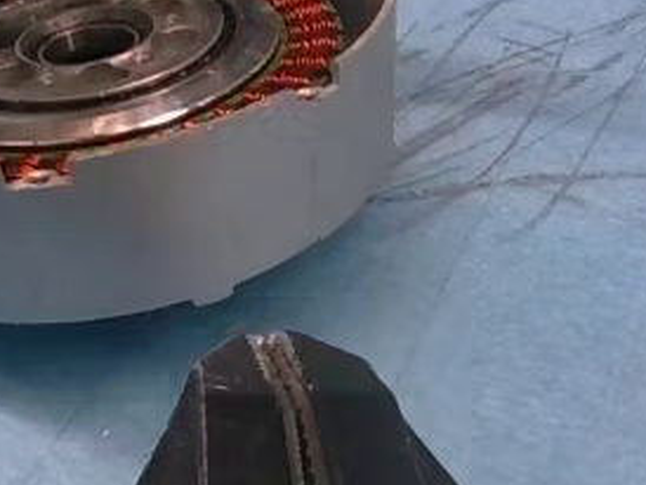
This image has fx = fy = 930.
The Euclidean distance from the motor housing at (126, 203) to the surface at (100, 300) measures 0.014 meters.
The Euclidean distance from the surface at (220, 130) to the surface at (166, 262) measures 0.018 meters.
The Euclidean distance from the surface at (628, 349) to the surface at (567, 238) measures 0.024 meters.
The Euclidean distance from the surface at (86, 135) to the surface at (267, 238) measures 0.027 meters.
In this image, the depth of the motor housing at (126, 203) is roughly 0.108 meters.
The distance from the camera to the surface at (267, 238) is 0.120 meters.
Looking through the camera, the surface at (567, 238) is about 0.160 meters away.
